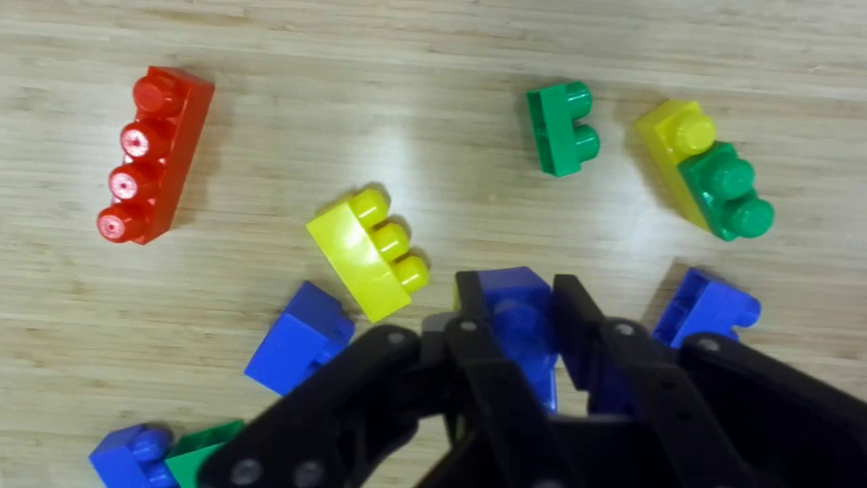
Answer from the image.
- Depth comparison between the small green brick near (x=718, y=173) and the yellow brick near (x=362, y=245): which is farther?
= yellow brick
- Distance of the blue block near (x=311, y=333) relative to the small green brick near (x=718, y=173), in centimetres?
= 30.5
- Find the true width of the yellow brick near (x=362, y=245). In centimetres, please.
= 6.2
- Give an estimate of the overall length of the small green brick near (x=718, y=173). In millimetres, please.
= 65
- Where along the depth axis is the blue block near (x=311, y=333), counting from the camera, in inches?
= 14.9
